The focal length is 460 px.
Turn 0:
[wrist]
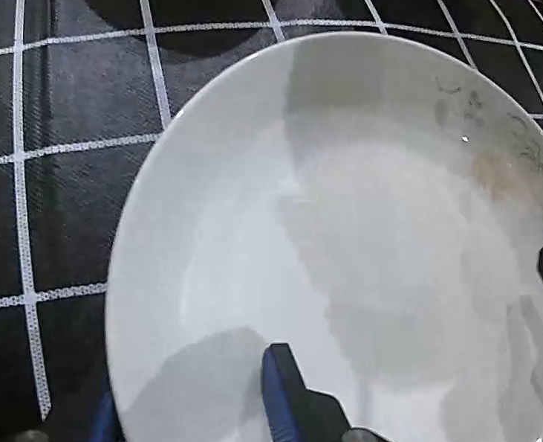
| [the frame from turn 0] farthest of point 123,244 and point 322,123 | point 322,123 |
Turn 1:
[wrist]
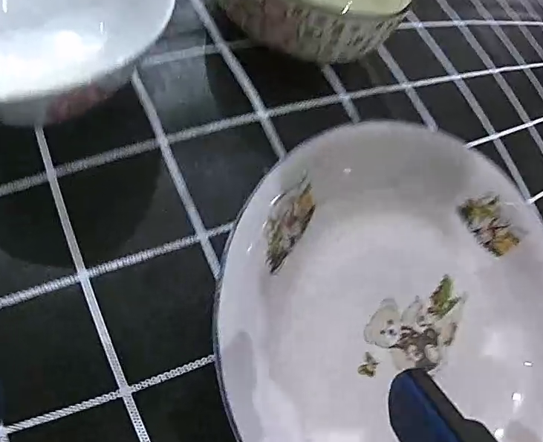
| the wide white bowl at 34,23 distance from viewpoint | 7.1 inches |
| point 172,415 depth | 6.0 inches |
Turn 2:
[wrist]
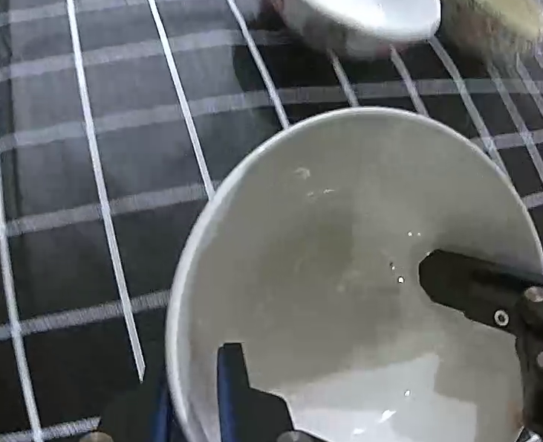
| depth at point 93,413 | 6.5 inches |
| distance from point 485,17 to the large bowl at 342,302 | 9.6 inches |
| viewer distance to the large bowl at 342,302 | 6.2 inches |
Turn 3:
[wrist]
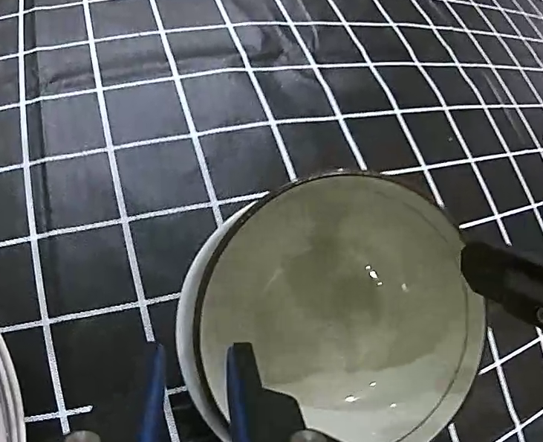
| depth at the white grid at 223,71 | 11.6 inches |
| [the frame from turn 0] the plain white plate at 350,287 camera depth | 5.5 inches |
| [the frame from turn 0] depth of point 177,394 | 4.0 inches |
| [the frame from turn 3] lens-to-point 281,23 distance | 13.1 inches |
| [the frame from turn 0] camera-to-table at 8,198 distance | 4.9 inches |
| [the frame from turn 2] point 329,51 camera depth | 10.5 inches |
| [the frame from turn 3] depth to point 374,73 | 13.1 inches |
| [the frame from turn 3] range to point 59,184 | 9.1 inches |
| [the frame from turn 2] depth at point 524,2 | 12.4 inches |
